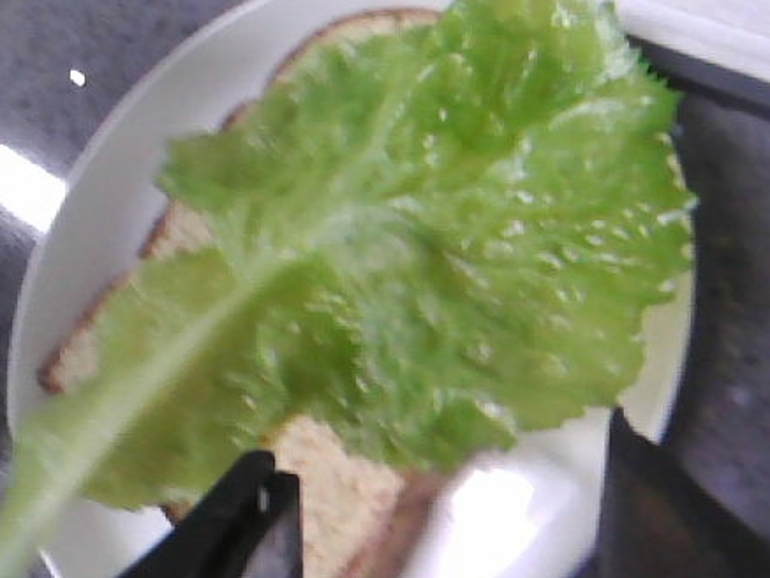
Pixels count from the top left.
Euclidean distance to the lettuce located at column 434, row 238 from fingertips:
0.07 m.
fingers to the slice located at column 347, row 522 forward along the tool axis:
0.06 m.
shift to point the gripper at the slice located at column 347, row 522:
Left by 0.02 m, then down by 0.04 m.
